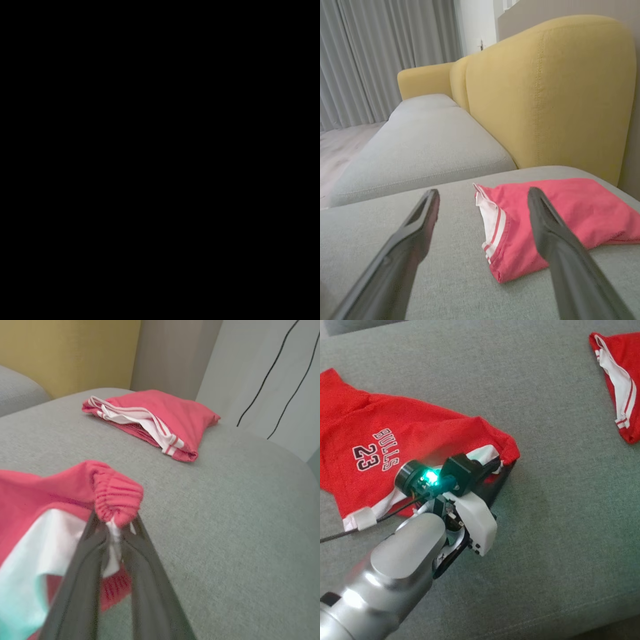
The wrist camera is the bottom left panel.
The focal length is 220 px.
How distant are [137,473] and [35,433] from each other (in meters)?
0.161

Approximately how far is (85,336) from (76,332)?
22mm

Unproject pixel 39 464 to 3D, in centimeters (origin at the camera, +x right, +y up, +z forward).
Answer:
(-13.8, 1.9, 23.0)

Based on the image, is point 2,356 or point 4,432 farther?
point 2,356

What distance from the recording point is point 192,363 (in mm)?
720

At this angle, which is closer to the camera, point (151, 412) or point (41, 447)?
point (41, 447)

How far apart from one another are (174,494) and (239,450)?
203mm

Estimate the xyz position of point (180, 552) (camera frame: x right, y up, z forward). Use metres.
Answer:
(0.018, -0.064, 0.198)

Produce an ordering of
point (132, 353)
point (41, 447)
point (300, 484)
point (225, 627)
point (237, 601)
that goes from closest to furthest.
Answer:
point (225, 627) < point (237, 601) < point (41, 447) < point (300, 484) < point (132, 353)

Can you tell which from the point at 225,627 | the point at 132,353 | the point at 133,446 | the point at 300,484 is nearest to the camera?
the point at 225,627

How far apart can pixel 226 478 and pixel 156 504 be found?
0.130 m

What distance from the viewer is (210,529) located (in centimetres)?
23.3

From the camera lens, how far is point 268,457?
40.6 cm

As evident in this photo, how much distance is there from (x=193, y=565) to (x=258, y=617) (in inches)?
2.42

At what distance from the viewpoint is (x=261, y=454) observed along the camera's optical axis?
16.33 inches

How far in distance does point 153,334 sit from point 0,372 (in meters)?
0.473

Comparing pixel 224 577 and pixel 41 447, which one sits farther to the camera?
pixel 41 447

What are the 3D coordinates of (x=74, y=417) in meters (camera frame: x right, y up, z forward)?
(-0.143, 0.105, 0.348)

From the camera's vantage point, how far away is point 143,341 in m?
0.721

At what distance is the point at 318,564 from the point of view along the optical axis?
25.4 cm

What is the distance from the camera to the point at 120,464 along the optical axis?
0.269m

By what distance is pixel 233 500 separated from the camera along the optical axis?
0.286 m

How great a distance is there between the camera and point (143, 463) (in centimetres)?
28.6
